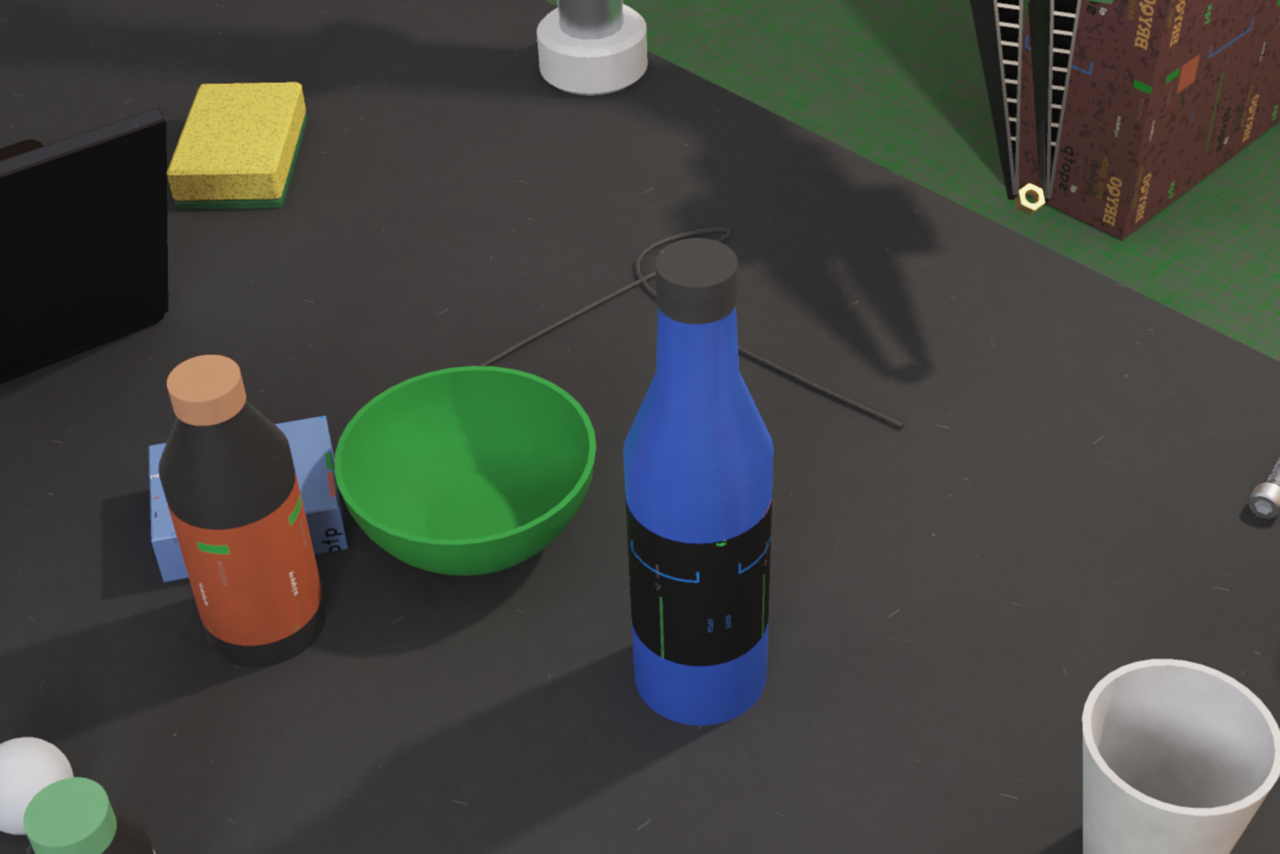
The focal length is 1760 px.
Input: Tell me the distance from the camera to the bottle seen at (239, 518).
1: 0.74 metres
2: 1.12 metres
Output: 1
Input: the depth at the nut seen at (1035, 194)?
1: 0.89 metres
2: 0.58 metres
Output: 1
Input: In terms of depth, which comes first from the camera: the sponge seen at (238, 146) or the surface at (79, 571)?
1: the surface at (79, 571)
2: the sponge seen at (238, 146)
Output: 1
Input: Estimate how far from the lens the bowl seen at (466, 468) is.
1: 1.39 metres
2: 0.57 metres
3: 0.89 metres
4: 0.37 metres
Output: 3
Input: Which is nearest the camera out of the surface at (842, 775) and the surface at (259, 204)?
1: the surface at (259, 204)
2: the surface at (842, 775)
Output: 2
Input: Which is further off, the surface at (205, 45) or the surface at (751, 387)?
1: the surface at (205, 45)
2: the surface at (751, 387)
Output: 1
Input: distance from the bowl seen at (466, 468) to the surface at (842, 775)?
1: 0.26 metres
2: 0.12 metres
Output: 1
